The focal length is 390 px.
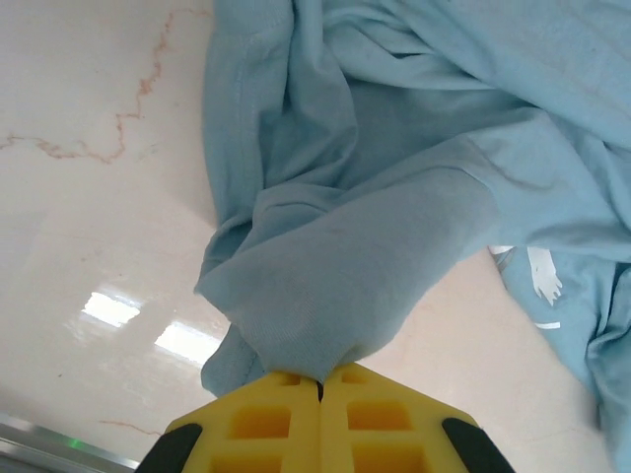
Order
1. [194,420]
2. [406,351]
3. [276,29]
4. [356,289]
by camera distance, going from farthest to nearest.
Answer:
[406,351]
[276,29]
[356,289]
[194,420]

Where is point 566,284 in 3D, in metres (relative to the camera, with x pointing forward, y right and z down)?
(0.261, 0.170, 0.033)

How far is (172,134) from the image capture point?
0.21 meters

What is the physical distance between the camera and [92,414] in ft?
0.72

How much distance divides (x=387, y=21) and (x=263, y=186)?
11.3cm

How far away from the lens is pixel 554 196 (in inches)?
9.24

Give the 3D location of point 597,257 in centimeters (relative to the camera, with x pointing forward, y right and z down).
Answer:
(25.7, 18.9, 1.5)

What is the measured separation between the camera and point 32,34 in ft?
0.62

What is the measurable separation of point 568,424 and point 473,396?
86mm

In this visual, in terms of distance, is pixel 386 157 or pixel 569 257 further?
pixel 569 257

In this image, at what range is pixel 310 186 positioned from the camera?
0.637 ft

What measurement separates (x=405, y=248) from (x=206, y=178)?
12.8 centimetres

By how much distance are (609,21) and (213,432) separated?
283 millimetres

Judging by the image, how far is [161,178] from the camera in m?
0.21

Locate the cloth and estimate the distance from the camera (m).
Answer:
(335, 296), 0.099 m

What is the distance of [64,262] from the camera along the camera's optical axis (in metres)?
0.21

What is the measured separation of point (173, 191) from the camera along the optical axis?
0.21m
